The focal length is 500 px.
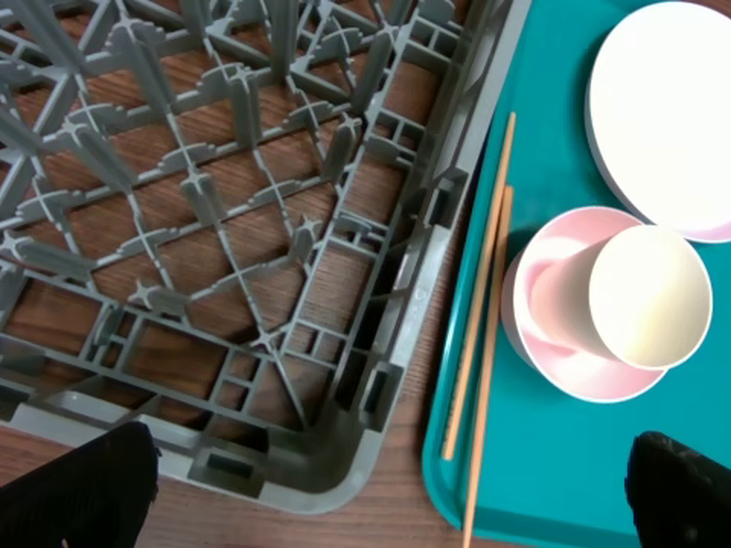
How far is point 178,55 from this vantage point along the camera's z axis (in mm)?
312

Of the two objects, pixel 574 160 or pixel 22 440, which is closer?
pixel 22 440

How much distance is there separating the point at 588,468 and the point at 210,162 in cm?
32.0

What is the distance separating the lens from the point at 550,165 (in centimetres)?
34.8

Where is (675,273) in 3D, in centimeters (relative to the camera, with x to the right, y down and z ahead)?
(16.9, 0.0, 25.8)

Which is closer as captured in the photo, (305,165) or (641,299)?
(641,299)

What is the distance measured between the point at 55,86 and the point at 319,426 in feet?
0.810

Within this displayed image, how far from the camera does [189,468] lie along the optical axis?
0.195 m

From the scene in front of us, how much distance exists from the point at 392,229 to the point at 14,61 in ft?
0.731

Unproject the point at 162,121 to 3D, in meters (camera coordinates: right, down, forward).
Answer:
(-0.122, -0.093, 0.306)

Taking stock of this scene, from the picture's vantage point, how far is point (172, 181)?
303 mm

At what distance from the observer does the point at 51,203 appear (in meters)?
0.269

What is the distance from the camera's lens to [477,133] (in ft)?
0.761

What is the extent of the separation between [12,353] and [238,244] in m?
0.127

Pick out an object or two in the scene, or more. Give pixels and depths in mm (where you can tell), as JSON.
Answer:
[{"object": "rack", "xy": [210, 198]}, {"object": "small white dish", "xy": [693, 122], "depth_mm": 369}, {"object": "small cup", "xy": [649, 297], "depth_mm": 258}, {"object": "teal tray", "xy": [561, 442], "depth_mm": 327}]

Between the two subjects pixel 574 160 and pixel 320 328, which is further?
pixel 574 160

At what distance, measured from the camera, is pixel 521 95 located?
0.350 metres

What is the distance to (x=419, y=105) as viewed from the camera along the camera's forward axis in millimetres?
336
